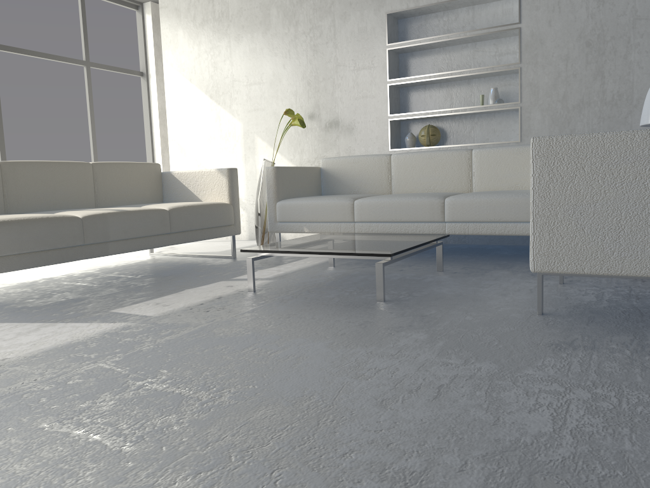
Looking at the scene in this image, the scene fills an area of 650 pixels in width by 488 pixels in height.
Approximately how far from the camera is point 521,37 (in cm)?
365

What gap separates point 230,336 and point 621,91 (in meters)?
2.91

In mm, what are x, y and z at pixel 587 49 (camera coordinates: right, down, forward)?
(1618, -1196, 3471)

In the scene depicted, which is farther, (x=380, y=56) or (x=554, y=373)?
(x=380, y=56)

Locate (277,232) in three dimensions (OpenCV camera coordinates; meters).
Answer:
(-0.32, -0.07, 3.76)

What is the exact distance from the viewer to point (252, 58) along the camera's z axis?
4.67 metres

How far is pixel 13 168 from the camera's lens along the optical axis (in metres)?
2.99

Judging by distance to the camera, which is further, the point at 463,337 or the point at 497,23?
the point at 497,23

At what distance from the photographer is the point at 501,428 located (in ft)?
3.50

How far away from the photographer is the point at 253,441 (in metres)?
1.06

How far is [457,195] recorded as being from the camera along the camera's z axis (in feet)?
10.4

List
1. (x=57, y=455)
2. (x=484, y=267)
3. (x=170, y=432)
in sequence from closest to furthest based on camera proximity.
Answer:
(x=57, y=455)
(x=170, y=432)
(x=484, y=267)

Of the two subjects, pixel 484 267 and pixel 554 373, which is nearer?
pixel 554 373

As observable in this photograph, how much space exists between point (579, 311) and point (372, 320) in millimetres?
717

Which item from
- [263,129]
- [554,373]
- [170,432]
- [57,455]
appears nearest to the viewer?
[57,455]

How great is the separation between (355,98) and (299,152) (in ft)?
2.10

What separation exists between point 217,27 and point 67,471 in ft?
14.7

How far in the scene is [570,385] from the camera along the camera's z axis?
4.17ft

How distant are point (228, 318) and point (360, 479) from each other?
1207mm

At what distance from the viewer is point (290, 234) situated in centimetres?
469

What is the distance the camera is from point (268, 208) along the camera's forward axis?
376 centimetres

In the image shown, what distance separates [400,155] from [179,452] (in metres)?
3.13

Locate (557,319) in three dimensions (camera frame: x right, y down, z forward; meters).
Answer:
(0.76, 0.25, 1.85)
